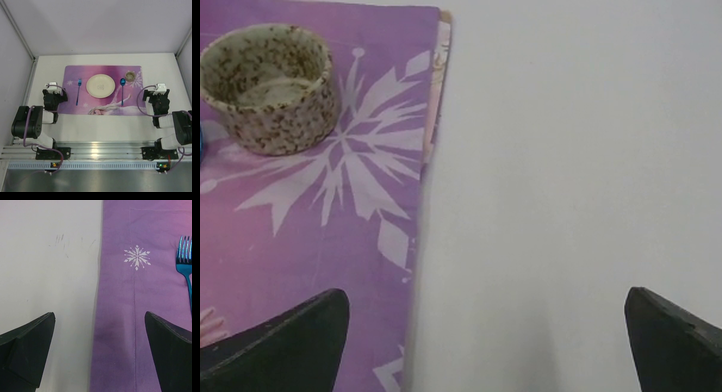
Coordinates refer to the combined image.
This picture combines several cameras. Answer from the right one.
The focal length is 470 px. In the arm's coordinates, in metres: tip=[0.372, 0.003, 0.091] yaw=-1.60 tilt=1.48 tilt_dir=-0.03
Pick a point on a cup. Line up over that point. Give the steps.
Cup: at (266, 87)
Where the gripper would land: (479, 377)
Error right in the picture ≈ -0.137 m
Error up in the picture ≈ 0.172 m
Picture right, in the arm's axes = (cos(yaw), sin(yaw)) = (cos(-1.60), sin(-1.60)) = (-0.029, -1.000)
Picture up, in the arm's axes = (-sin(yaw), cos(yaw)) = (1.000, -0.029)
Move = error right · picture right + error up · picture up = -0.137 · (-0.029, -1.000) + 0.172 · (1.000, -0.029) = (0.176, 0.132) m
New position = tip + move = (0.372, 0.003) + (0.176, 0.132) = (0.548, 0.135) m
Distance to move = √(0.176² + 0.132²) = 0.220 m
Lined up already (within 0.02 m)? 0.220 ≥ 0.02, so no
